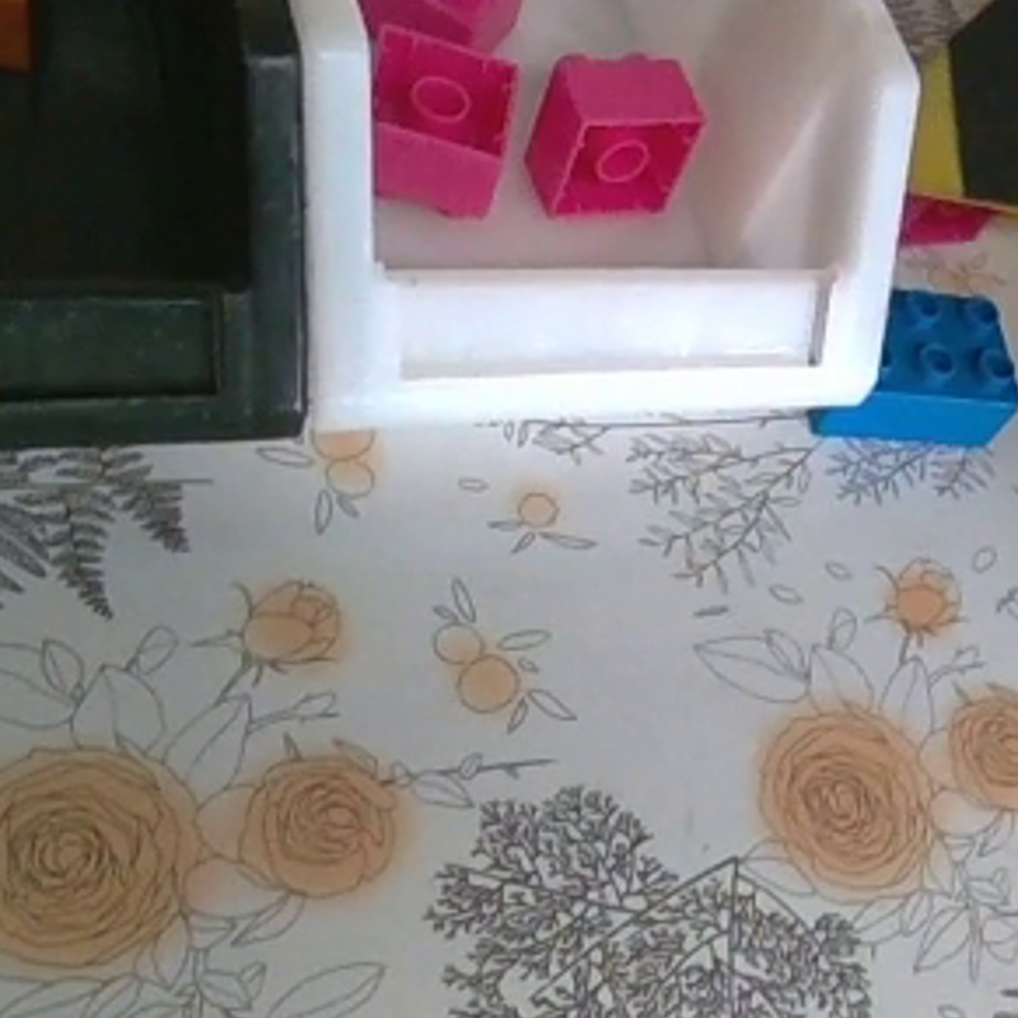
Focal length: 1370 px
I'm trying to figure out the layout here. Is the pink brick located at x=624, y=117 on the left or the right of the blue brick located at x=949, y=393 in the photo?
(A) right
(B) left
B
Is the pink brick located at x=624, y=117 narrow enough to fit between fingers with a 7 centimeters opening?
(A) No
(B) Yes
B
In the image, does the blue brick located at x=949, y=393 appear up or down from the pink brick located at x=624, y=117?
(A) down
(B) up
A
